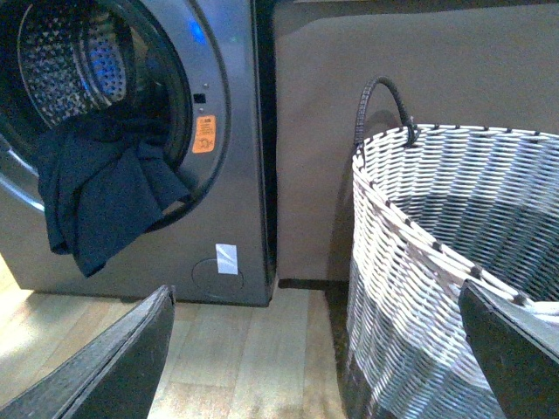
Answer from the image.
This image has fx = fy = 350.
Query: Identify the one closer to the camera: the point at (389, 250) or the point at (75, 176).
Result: the point at (389, 250)
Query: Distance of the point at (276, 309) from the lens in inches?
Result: about 26.1 inches
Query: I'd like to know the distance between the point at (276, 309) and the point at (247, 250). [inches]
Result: about 6.0 inches
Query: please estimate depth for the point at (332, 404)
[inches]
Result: about 22.9 inches
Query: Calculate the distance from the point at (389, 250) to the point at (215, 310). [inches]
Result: about 18.0 inches
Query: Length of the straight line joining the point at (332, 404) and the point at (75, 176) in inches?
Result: about 21.7 inches
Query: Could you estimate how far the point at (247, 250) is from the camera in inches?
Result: about 22.9 inches
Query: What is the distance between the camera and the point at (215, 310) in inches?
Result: about 26.3 inches
